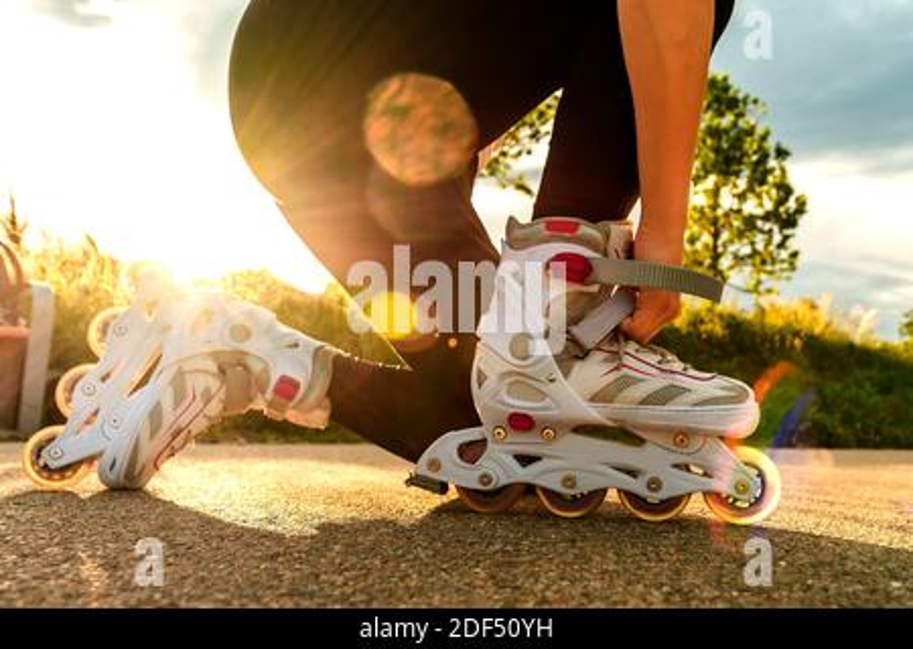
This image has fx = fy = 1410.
Input: Now find how far the skate wheel at pixel column 755, row 499 is from the white inline skate at pixel column 595, row 394. No need to be exact.
Output: 0.2 metres
Input: If I'm looking through this camera, how far away is the white inline skate at pixel column 595, row 394? No need to be exact.
Output: 1.4 metres
Input: With the gripper opened to 0.01 metres, will the velcro strap at pixel column 654, row 276 fit between the fingers?
Output: no
